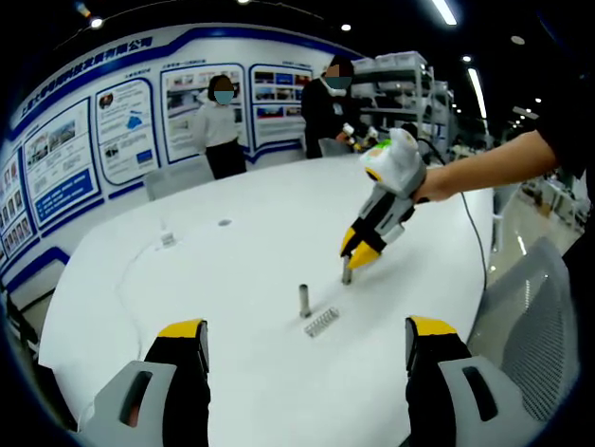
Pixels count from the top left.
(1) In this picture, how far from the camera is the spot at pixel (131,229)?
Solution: 0.567 m
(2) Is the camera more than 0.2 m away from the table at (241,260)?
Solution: yes
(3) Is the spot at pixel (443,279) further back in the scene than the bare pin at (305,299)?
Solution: yes
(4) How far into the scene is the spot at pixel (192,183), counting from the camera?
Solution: 1.035 m
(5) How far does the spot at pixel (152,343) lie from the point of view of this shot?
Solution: 0.205 m
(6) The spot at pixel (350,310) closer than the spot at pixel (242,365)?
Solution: no
